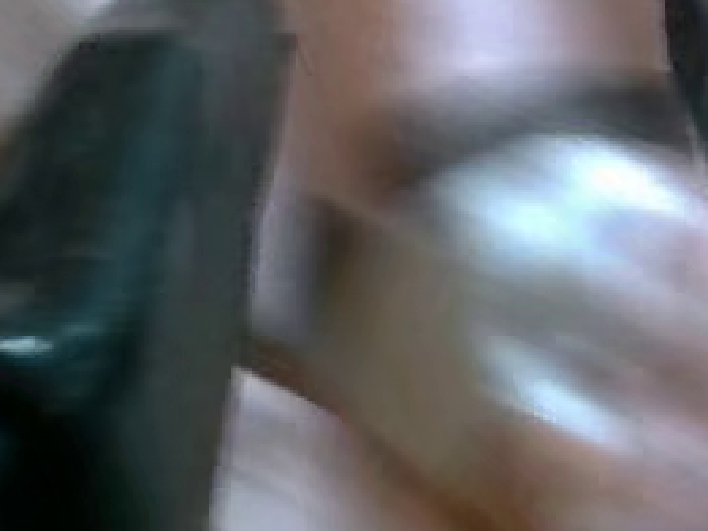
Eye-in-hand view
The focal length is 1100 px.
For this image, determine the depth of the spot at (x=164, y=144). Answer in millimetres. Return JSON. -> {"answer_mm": 67}
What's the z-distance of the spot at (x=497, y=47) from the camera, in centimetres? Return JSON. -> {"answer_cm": 12}
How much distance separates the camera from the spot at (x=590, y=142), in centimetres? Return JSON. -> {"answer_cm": 13}
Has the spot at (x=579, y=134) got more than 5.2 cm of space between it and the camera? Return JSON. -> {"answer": true}
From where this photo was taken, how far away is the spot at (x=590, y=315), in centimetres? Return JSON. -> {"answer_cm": 13}
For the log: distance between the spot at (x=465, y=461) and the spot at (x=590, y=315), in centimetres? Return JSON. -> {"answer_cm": 2}
